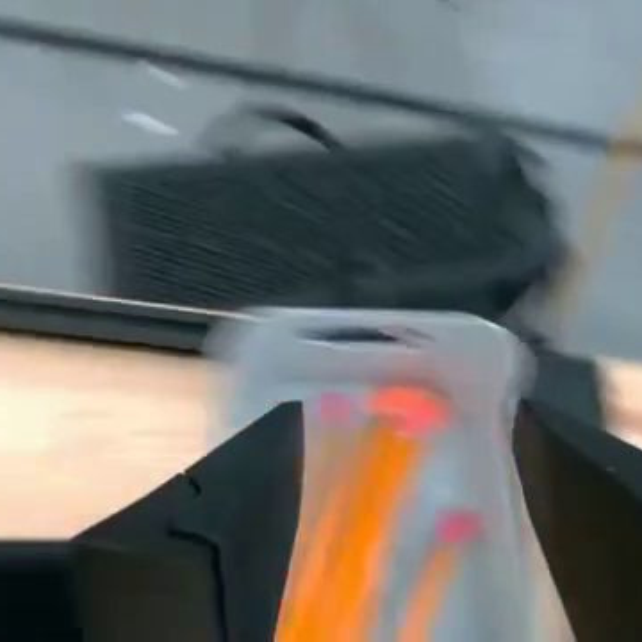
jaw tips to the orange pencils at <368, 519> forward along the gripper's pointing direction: 141 millimeters.
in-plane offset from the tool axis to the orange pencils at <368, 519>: 2 millimeters to the left, 138 millimeters down.
